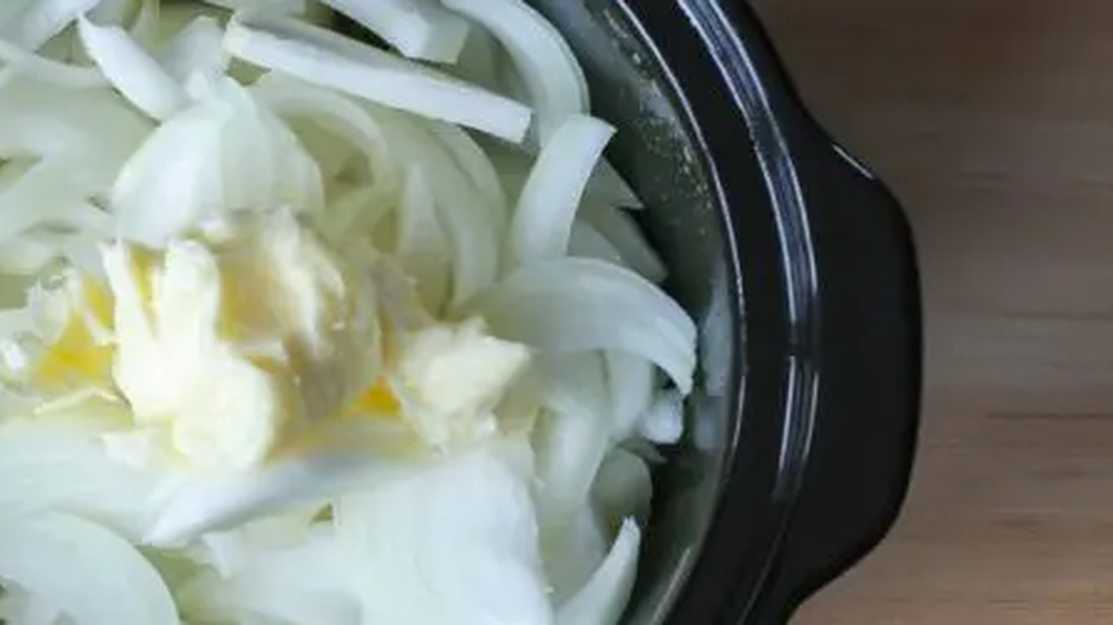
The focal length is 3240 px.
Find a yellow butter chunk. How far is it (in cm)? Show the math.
Pixel: (242, 337)
Edges: (115, 359), (377, 312)
Size in pixels = √((377 − 115)² + (359 − 312)²) = 266 px
Actual size ≈ 5.3 cm
Depth = focal length × actual size / size in pixels = 3240 × 5.3 / 266 = 64.6 cm
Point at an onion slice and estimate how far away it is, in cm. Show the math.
Pixel: (372, 73)
Edges: (230, 28), (526, 125)
Size in pixels = √((526 − 230)² + (125 − 28)²) = 311 px
Actual size ≈ 6.5 cm
Depth = focal length × actual size / size in pixels = 3240 × 6.5 / 311 = 67.7 cm
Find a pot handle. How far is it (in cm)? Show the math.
Pixel: (855, 367)
Edges: (835, 576), (860, 168)
Size in pixels = √((860 − 835)² + (576 − 168)²) = 409 px
Actual size ≈ 8.1 cm
Depth = focal length × actual size / size in pixels = 3240 × 8.1 / 409 = 64.2 cm
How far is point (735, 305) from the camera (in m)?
0.654
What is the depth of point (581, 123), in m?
0.684
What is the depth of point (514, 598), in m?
0.664
